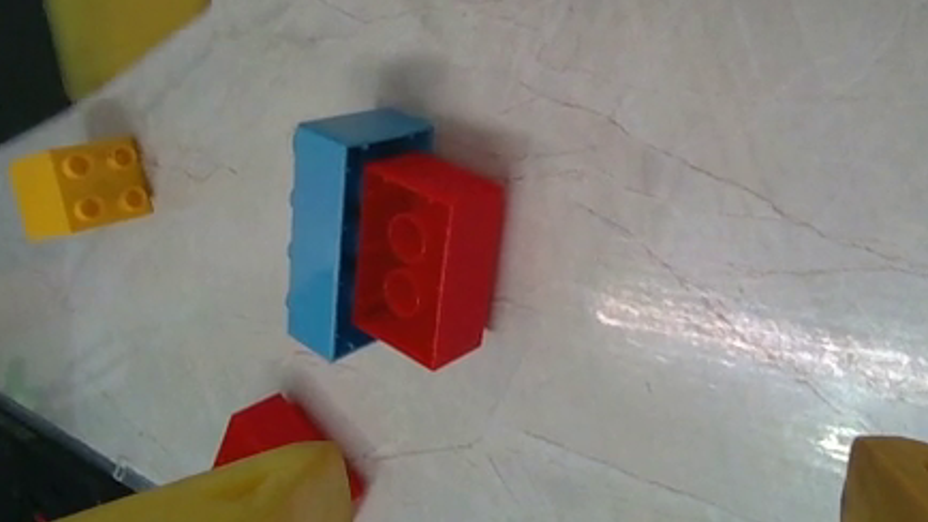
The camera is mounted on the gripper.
Relative to the end effector, the blue lego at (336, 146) falls on the left.
Moving straight along its axis, the tool tip reaches the level of the blue lego after 12.2 centimetres.
